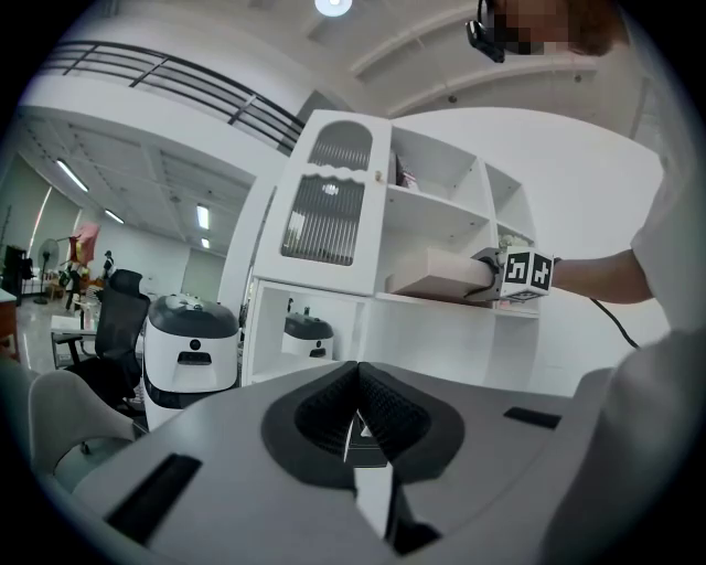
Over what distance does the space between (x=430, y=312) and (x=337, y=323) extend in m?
0.849

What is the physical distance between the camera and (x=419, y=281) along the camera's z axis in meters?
0.330

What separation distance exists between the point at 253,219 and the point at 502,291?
1.897 metres

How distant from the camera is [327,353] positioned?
49.65 inches

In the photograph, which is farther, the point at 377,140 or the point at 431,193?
the point at 431,193

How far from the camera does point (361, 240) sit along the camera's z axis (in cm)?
39.7

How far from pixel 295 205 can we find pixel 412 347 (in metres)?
1.027

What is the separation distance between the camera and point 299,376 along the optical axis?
0.277 ft

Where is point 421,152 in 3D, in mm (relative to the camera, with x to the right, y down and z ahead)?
(283, -541, 574)

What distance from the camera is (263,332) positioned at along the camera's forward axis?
0.400 m

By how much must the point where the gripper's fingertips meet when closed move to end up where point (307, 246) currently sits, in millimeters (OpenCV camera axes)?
(-124, -137, 283)

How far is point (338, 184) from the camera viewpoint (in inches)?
16.47

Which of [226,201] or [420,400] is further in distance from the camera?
[226,201]

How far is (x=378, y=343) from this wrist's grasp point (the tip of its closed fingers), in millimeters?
1162

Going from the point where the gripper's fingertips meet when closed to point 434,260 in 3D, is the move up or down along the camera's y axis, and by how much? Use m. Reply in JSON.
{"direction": "up", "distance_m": 0.091}

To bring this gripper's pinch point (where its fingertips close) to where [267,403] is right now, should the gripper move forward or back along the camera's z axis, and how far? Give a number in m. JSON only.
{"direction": "back", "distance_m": 0.053}

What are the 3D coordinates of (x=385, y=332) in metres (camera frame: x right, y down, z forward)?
(0.223, 0.380, 1.172)

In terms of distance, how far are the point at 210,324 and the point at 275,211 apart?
0.707 meters

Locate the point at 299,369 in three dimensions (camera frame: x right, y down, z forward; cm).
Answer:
(-17.1, 27.3, 46.5)

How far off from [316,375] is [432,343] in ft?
3.398

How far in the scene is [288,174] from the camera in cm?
40.6

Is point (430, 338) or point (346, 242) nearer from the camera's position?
point (346, 242)

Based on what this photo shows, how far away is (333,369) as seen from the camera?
97mm

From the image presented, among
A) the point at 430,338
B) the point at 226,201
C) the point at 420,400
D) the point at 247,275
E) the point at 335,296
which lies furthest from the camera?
the point at 226,201

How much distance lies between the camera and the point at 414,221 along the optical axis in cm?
59.1

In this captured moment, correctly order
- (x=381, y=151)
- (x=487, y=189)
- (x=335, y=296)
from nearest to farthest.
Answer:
(x=335, y=296)
(x=381, y=151)
(x=487, y=189)

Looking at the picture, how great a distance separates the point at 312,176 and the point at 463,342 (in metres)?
1.046
